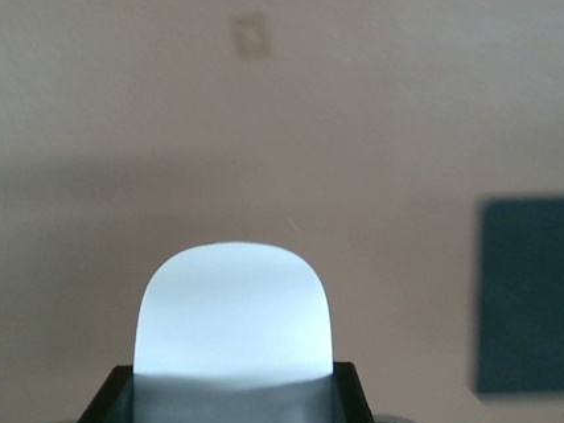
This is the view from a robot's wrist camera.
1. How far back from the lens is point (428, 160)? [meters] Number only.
0.365
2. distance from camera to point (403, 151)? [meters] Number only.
0.364
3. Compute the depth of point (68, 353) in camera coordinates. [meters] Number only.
0.397
